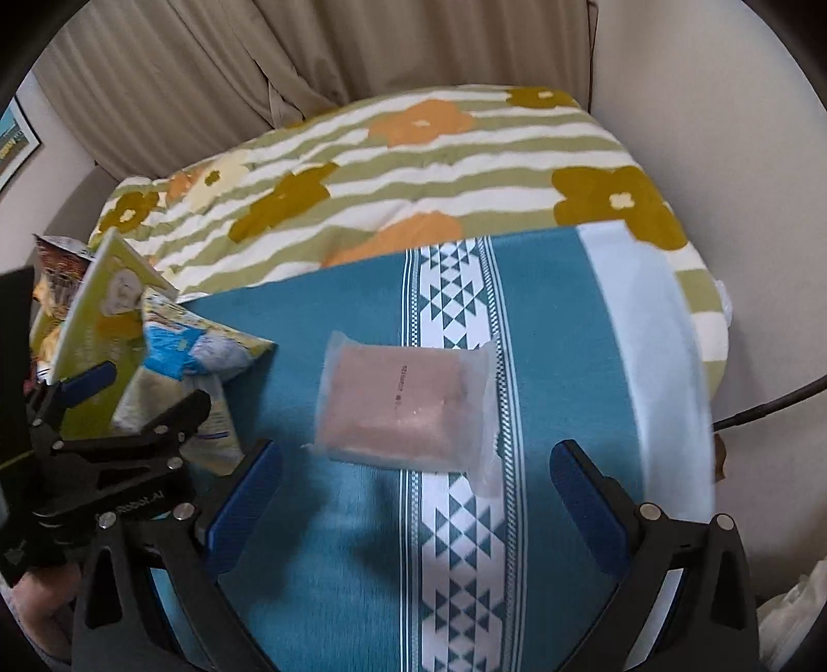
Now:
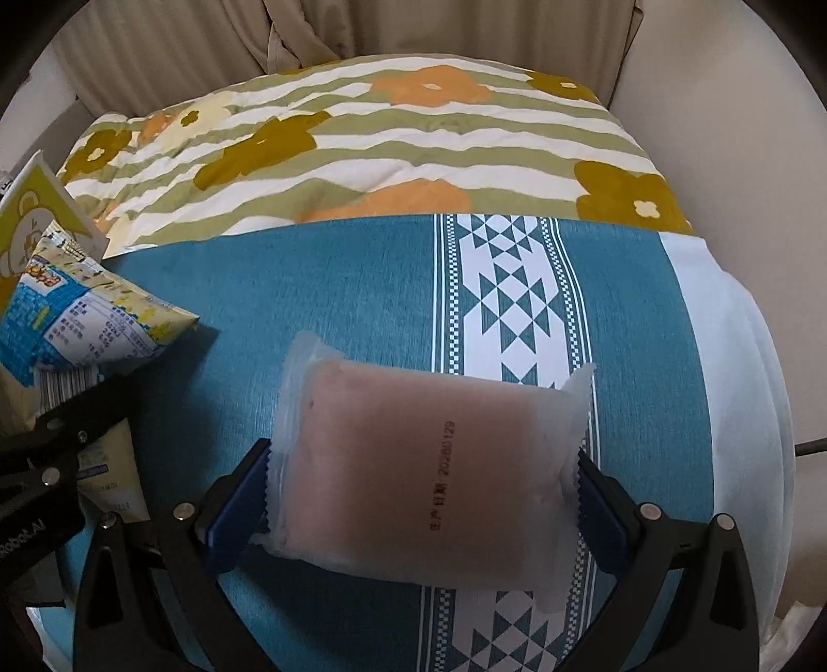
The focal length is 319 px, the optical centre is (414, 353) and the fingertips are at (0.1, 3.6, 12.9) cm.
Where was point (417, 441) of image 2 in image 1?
[388, 376]
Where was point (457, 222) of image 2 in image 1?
[420, 253]
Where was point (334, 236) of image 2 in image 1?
[345, 275]
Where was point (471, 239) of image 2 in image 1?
[428, 263]
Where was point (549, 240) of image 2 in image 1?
[483, 253]
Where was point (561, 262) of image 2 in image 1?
[489, 267]
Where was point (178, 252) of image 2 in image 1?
[240, 297]
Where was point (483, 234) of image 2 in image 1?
[437, 259]
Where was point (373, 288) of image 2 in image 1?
[368, 303]
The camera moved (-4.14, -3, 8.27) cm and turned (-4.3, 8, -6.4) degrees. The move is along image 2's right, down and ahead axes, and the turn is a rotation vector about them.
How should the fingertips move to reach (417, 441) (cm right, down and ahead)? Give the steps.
Match in image 1: (388, 376)
Lens distortion: small
With the camera's turn undone = (388, 376) rotated by (4.3, -8, 6.4) degrees = (341, 347)
Disparity in y = 347 - 441 = -94 px
Pixels from centre = 347 - 353 = -6 px
Depth = (focal length · move down - pixels from centre · move ahead) / disparity = (319 · (-3) - (-6) · 8.27) / (-94) = (-957 - (-49.62)) / (-94) = -907.38 / (-94) = 9.7 cm
Right of the camera = (x - centre x) · depth / focal length = (417 - 414) · 9.7 / 319 = 0.1 cm
Down from the camera = (y - centre y) · depth / focal length = (441 - 353) · 9.7 / 319 = 2.7 cm
Offset = (right, down, depth) - fingertips = (0.1, 2.7, 9.7) - (0.1, 3.6, 12.9) = (0.0, -0.9, -3.2) cm
Between the fingers? maybe
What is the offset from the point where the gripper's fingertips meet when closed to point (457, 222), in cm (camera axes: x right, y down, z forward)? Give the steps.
Match in image 1: (420, 253)
Lens distortion: small
With the camera's turn undone = (420, 253) rotated by (4.3, -8, 6.4) degrees = (388, 224)
Disparity in x = 388 - 457 = -69 px
Pixels from centre = 388 - 414 = -26 px
Depth = (focal length · move right - pixels from centre · move ahead) / disparity = (319 · (-4.14) - (-26) · 8.27) / (-69) = (-1320.66 - (-215.02)) / (-69) = -1105.64 / (-69) = 16.0 cm
Right of the camera ≈ 2.3 cm
Down from the camera ≈ -7.0 cm
Offset = (right, down, depth) - fingertips = (2.3, -7.0, 16.0) - (0.1, 3.6, 12.9) = (2.2, -10.6, 3.1) cm
Between the fingers? no
